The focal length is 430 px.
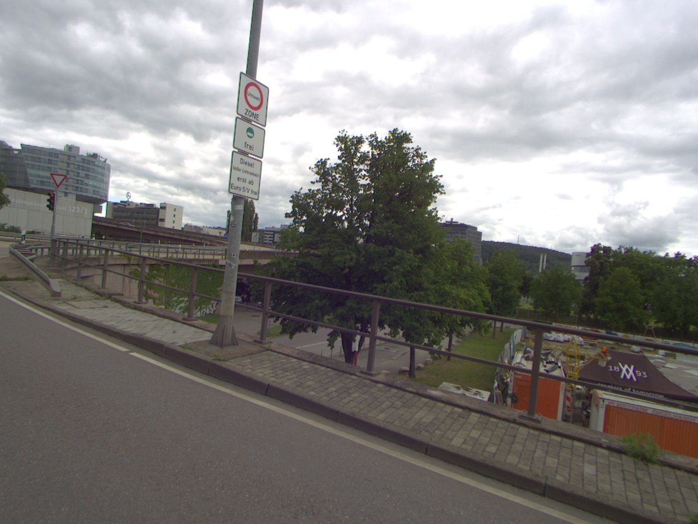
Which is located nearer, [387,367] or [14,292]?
[14,292]

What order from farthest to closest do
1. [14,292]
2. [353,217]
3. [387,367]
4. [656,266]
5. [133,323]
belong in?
[656,266] > [387,367] > [353,217] > [14,292] > [133,323]

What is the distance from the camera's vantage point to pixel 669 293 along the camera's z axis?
63.0m

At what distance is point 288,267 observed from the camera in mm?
18553

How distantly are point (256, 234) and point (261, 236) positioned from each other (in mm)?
963

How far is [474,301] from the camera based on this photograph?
1129 inches

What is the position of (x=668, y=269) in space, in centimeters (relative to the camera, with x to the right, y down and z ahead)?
(5718, 125, 7935)

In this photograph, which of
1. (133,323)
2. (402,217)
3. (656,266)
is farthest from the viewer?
(656,266)

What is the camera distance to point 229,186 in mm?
5810

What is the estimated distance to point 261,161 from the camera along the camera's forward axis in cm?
659

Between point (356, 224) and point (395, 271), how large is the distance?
6832 millimetres

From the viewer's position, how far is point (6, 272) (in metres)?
12.4

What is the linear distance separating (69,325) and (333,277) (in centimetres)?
1471

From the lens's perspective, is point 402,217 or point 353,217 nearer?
point 353,217

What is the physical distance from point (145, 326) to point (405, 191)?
16139 mm

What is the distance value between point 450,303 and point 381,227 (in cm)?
881

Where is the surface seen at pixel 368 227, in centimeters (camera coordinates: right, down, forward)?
(102, -172, 2237)

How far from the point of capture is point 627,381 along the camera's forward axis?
74.6 feet

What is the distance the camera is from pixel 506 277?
181 feet

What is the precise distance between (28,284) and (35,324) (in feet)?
16.5

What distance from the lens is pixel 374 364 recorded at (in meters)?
33.3

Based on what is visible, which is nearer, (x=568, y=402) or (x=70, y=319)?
(x=70, y=319)

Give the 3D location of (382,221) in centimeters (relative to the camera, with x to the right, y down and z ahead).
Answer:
(152, -178, 1967)
